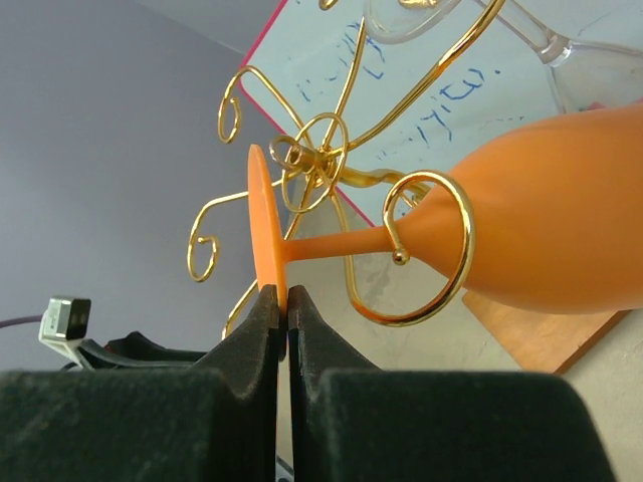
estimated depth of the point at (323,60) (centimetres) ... 49.2
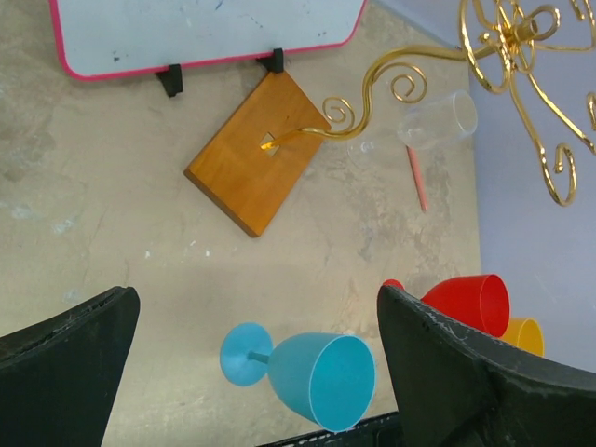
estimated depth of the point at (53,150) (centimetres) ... 37.8
